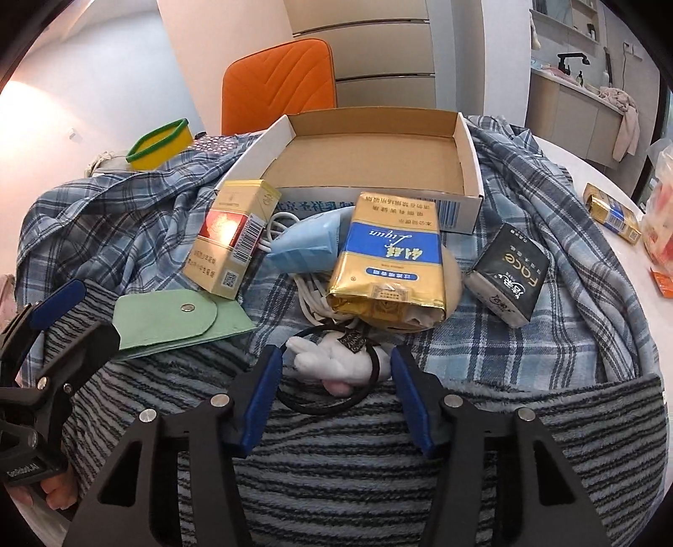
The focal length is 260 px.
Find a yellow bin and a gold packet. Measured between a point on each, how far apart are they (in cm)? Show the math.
Yellow bin: pixel (167, 141), depth ≈ 33.7 cm
Gold packet: pixel (386, 280), depth ≈ 12.1 cm
Difference in the image plane ≈ 41.3 cm
Depth difference = 33.7 − 12.1 = 21.6 cm
Total distance = √(difference in the image plane² + depth difference²) = √(41.3² + 21.6²) = 46.6 cm
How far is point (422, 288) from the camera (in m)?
0.116
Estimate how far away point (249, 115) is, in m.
0.514
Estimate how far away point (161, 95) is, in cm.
183.5
